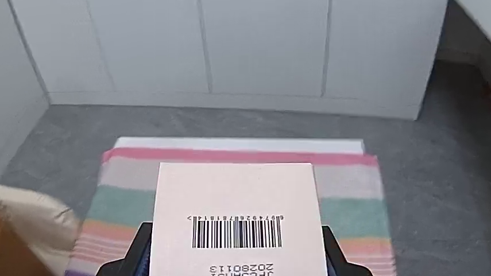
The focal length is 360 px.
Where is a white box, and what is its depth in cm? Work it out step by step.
Location: (237, 252)
Opposite edges: (152, 245), (323, 246)
Size in pixels = √((323 - 152)² + (246 - 245)²) = 171 px
Real size ≈ 4.8 cm
Distance = focal length × real size / size in pixels = 360 × 4.8 / 171 = 10.1 cm
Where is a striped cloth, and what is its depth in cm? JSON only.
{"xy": [349, 185], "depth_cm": 64.9}
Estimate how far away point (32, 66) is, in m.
1.527
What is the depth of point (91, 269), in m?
0.555
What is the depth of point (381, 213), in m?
0.595
